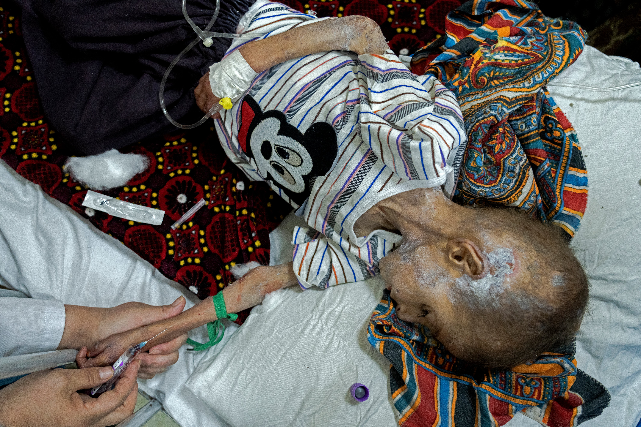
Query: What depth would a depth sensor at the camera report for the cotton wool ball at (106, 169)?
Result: 49.6 cm
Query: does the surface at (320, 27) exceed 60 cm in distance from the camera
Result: no
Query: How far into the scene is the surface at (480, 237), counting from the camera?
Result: 37.4 cm
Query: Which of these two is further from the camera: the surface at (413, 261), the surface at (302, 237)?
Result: the surface at (302, 237)
